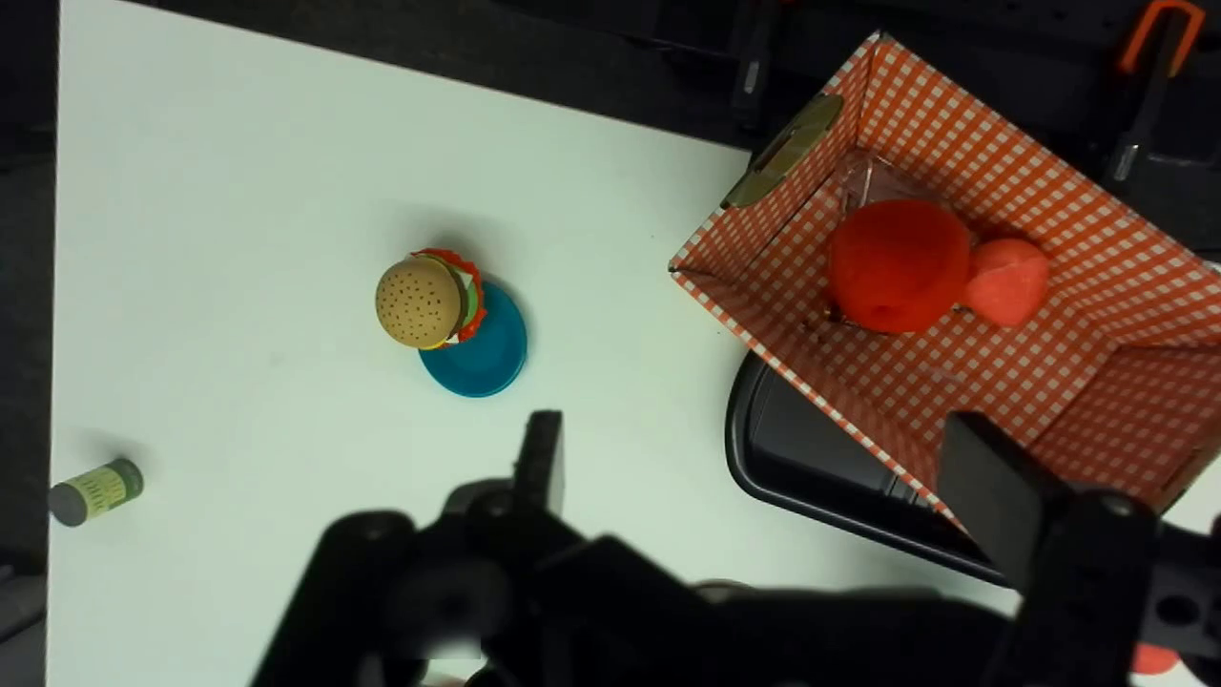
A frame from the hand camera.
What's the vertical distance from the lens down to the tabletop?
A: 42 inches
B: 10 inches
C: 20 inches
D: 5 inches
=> C
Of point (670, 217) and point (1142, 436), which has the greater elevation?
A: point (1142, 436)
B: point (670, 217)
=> A
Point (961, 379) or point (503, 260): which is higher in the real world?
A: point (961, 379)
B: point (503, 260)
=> A
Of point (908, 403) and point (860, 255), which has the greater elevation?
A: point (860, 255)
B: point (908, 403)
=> A
